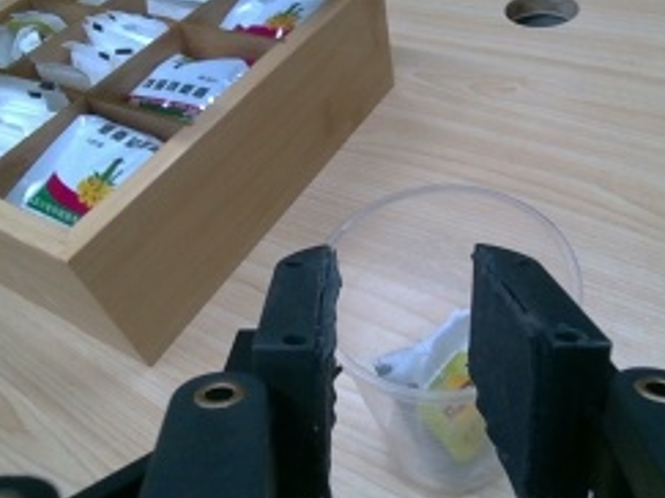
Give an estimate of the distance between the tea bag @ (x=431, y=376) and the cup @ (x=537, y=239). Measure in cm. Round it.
~6 cm

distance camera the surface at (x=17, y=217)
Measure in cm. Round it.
~23 cm

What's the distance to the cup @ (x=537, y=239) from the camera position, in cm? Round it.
~16 cm

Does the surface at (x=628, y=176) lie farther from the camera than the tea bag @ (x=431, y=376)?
Yep

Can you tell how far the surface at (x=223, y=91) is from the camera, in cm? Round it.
~28 cm

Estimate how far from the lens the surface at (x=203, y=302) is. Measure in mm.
~284 mm

